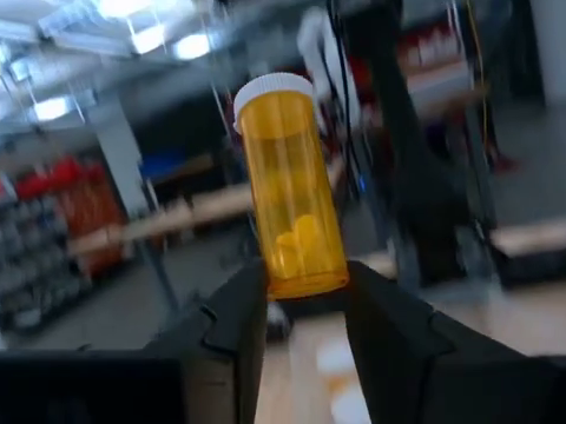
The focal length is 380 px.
Query: Vertical misalignment, gripper frame, to the amber medicine bottle seen at (289,190): how much and which way? (Unit: centimetres) No need to be exact. Number only. Use signs: + is up.
Result: 3
